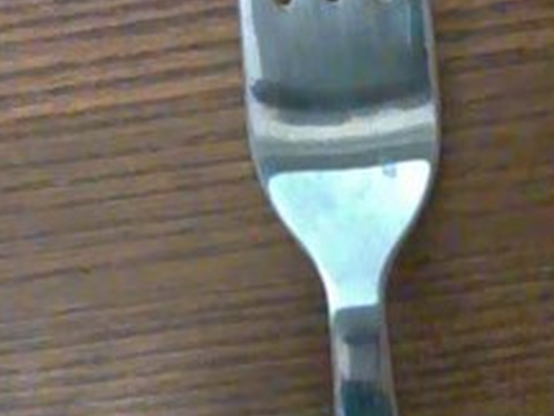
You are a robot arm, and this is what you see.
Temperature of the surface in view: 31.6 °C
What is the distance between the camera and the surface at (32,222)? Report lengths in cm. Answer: 12.4 cm
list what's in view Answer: A silver fork and a brown wood-grain surface.
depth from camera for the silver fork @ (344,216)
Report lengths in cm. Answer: 11.3 cm
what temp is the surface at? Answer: The surface is at 31.6 °C.
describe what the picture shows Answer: A close-up of a shiny silver fork lying on a brown wood-grain surface, with most of its tines and the end of its handle out of frame.
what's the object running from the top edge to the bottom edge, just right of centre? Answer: It's a silver metal fork.
